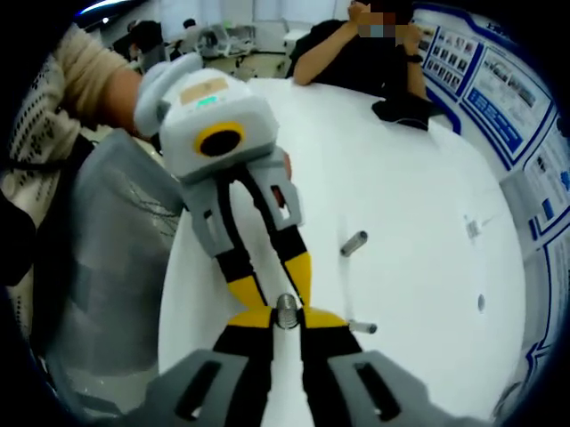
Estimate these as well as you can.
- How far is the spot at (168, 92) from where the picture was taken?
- It's roughly 7.2 cm from the lens.
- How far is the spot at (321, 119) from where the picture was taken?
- It's roughly 38.2 cm from the lens.
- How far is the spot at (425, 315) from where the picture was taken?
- It's roughly 20.3 cm from the lens.
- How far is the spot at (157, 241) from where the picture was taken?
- It's roughly 28.6 cm from the lens.
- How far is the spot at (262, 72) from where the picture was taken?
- It's roughly 215.3 cm from the lens.
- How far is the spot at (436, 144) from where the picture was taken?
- It's roughly 42.6 cm from the lens.
